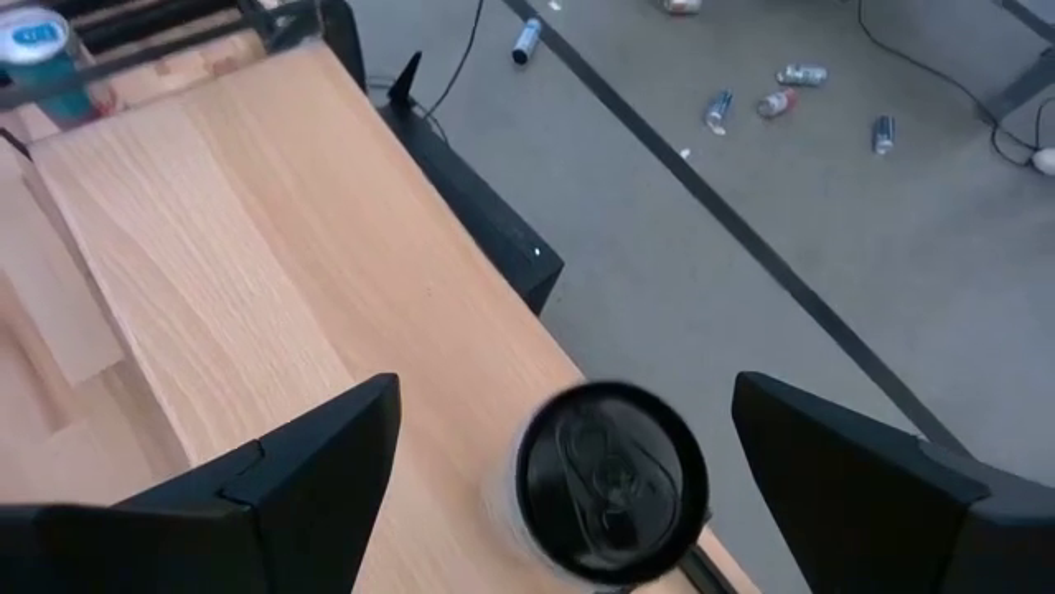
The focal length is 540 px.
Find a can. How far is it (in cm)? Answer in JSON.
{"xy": [529, 38], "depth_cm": 176.8}
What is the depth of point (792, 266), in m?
1.57
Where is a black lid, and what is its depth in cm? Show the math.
Location: (610, 459)
Endpoints: (516, 484), (706, 484)
Size in pixels = 706 - 516 = 190 px
Real size ≈ 5.4 cm
Distance = focal length × real size / size in pixels = 540 × 5.4 / 190 = 15.3 cm
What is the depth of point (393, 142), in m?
0.37
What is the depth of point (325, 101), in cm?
37.2
